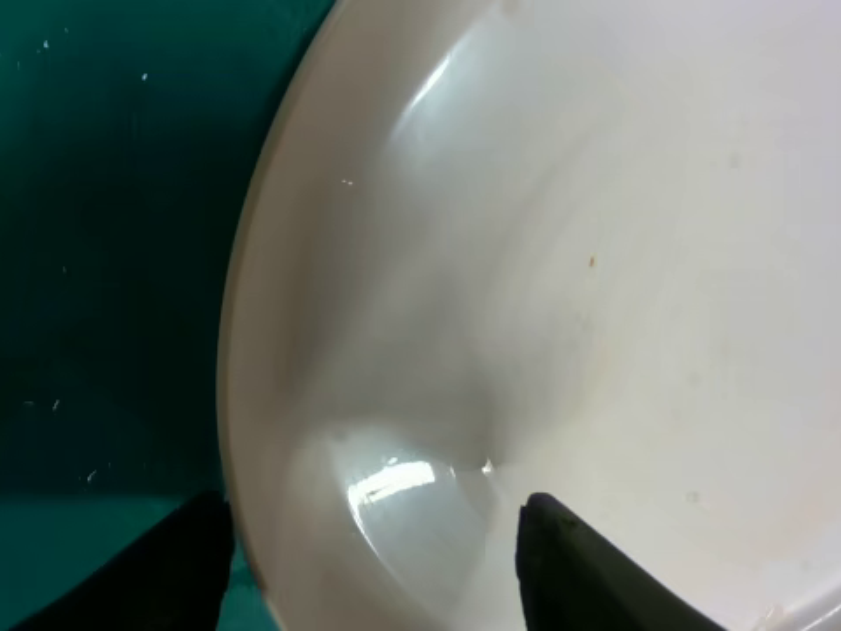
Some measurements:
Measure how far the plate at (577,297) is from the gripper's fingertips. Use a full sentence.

The plate at (577,297) lies roughly 2 in from the fingertips.

